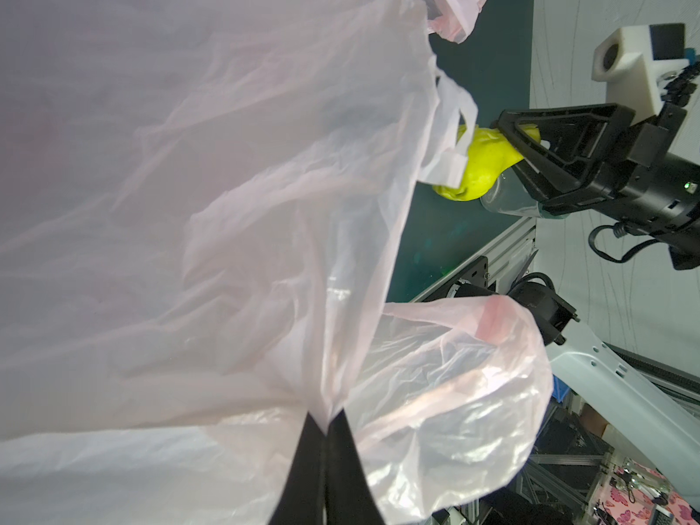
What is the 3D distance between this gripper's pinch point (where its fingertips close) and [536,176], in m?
0.277

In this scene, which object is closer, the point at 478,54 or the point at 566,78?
the point at 478,54

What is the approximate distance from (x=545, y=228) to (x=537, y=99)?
0.242 meters

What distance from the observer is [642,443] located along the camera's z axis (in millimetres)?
371

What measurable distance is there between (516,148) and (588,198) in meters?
0.067

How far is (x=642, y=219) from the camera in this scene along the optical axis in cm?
24.8

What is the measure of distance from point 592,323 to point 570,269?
0.391ft

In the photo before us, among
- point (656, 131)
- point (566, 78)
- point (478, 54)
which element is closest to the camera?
point (656, 131)

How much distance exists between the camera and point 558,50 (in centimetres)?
50.9

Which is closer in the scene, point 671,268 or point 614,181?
point 614,181

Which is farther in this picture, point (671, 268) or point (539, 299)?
point (671, 268)

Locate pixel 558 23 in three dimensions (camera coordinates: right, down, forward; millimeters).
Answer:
(332, -359, 495)

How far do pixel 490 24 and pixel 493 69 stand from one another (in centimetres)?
5.4

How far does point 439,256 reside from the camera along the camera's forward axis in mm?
464

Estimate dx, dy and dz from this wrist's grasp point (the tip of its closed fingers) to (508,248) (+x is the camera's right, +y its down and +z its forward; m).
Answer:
(0.317, -0.076, 0.511)

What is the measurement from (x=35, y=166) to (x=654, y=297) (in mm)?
839

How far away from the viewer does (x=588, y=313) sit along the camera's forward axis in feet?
2.187

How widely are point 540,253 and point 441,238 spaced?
366mm

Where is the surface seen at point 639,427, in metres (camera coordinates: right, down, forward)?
(0.328, 0.176, 0.370)

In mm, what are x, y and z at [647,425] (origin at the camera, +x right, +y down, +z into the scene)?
(333, 171, 366)

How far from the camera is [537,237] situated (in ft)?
2.213

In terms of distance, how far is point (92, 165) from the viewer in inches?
6.92

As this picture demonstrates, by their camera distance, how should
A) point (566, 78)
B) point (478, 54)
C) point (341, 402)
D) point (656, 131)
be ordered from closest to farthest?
1. point (341, 402)
2. point (656, 131)
3. point (478, 54)
4. point (566, 78)

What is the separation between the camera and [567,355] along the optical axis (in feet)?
1.240

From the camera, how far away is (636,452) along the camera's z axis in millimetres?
400
